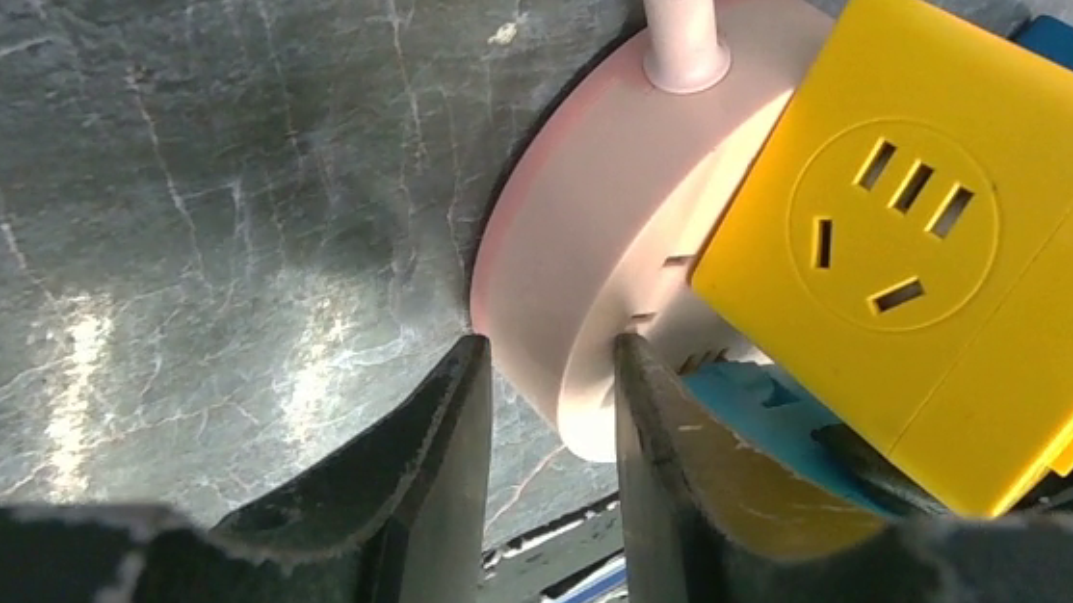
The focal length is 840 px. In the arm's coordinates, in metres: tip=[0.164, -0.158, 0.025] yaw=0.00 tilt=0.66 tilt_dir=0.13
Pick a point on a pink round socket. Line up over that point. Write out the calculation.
Pink round socket: at (640, 153)
Going straight down, the gripper lands at: (549, 345)
Offset right in the picture ≈ 0.018 m
Offset up in the picture ≈ 0.035 m
Picture right, in the arm's axes = (cos(yaw), sin(yaw)) = (cos(0.00), sin(0.00)) = (1.000, 0.000)
Picture up, in the arm's axes = (-sin(yaw), cos(yaw)) = (0.000, 1.000)
Move = offset right · picture right + offset up · picture up = 0.018 · (1.000, 0.000) + 0.035 · (0.000, 1.000) = (0.018, 0.035) m
New position = tip + move = (0.164, -0.158) + (0.018, 0.035) = (0.182, -0.123) m
Distance to move = √(0.018² + 0.035²) = 0.039 m
Lined up before moving (within 0.02 m)? 0.039 ≥ 0.02, so no
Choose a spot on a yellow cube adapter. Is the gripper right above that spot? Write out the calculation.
Yellow cube adapter: at (987, 224)
Going straight down, the gripper lands at: (549, 345)
Offset right in the picture ≈ 0.042 m
Offset up in the picture ≈ 0.040 m
Picture right, in the arm's axes = (cos(yaw), sin(yaw)) = (cos(0.00), sin(0.00)) = (1.000, 0.000)
Picture up, in the arm's axes = (-sin(yaw), cos(yaw)) = (0.000, 1.000)
Move = offset right · picture right + offset up · picture up = 0.042 · (1.000, 0.000) + 0.040 · (0.000, 1.000) = (0.042, 0.040) m
New position = tip + move = (0.164, -0.158) + (0.042, 0.040) = (0.206, -0.118) m
Distance to move = √(0.042² + 0.040²) = 0.058 m
Lined up (within 0.02 m)? 0.058 ≥ 0.02, so no
